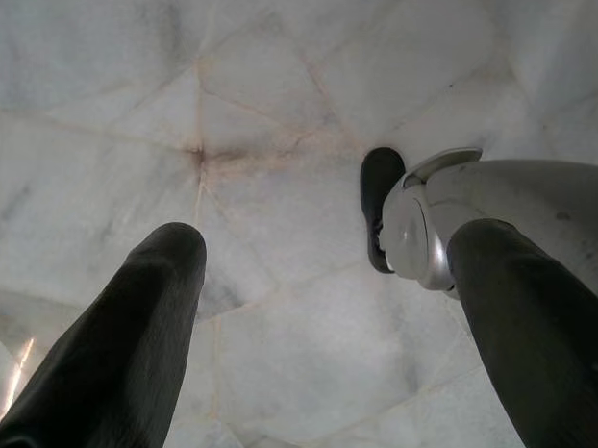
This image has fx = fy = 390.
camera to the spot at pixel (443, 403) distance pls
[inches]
about 25.0in
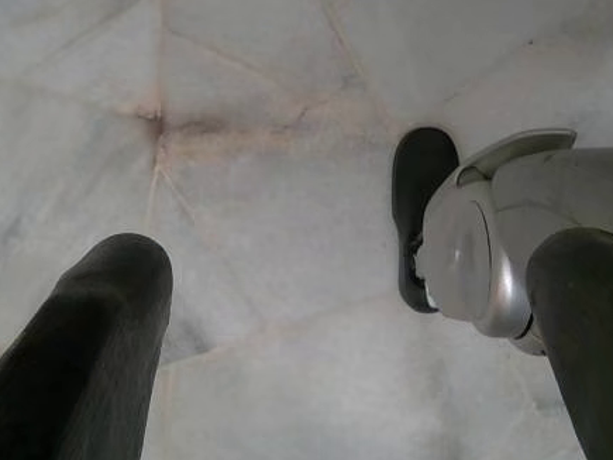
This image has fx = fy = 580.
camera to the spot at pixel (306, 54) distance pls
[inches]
about 22.4in
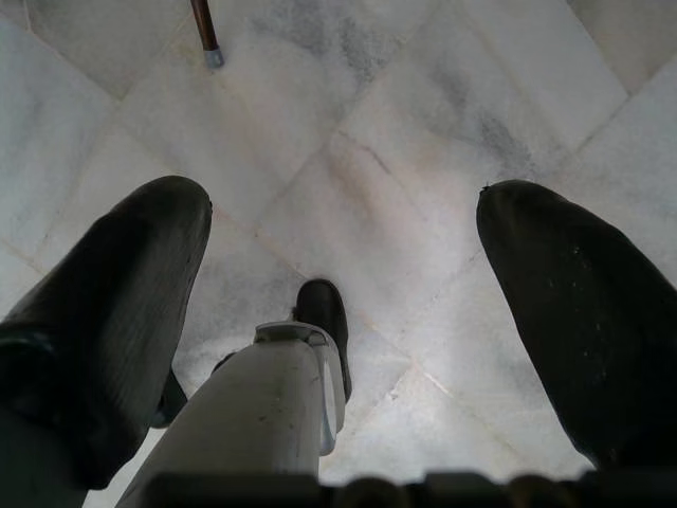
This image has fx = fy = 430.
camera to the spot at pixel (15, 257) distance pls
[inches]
about 25.0in
